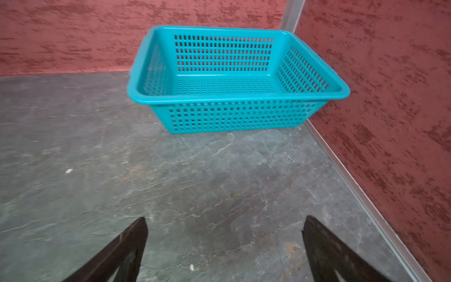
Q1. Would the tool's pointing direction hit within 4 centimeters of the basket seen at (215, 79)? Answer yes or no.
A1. yes

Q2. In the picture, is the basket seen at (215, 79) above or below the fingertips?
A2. In the picture, the basket seen at (215, 79) is above the fingertips.

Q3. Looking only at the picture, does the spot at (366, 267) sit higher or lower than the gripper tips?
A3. In the picture, the spot at (366, 267) appears lower than the gripper tips.

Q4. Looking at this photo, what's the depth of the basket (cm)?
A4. Roughly 43.0 centimeters from the viewpoint.

